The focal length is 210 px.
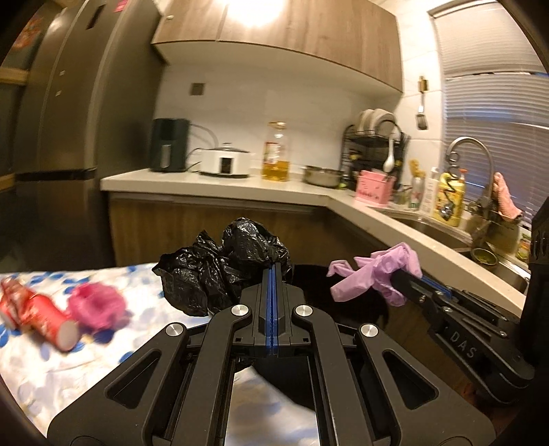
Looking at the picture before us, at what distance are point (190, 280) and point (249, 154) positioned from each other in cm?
101.7

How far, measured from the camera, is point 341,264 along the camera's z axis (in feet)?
0.632

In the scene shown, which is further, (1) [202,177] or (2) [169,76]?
(2) [169,76]

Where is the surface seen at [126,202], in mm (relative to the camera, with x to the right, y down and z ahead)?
(-604, -65, 715)

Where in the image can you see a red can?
[38, 312]

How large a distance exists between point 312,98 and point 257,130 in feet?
1.479

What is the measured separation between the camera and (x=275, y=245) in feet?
0.438

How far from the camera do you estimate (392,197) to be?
41.49 inches

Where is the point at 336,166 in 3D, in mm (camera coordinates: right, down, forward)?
(462, -373, 1418)

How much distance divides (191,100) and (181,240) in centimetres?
91.3

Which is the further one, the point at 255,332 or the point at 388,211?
the point at 388,211

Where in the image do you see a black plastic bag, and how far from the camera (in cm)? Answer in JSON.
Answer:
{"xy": [219, 264], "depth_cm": 12.7}

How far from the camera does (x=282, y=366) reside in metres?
0.242

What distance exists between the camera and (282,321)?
0.252ft

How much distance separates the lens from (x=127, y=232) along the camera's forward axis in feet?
2.458

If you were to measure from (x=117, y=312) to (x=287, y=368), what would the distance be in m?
0.268

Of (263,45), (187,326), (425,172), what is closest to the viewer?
(187,326)

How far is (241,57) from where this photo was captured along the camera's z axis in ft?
3.099

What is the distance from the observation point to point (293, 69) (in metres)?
1.060
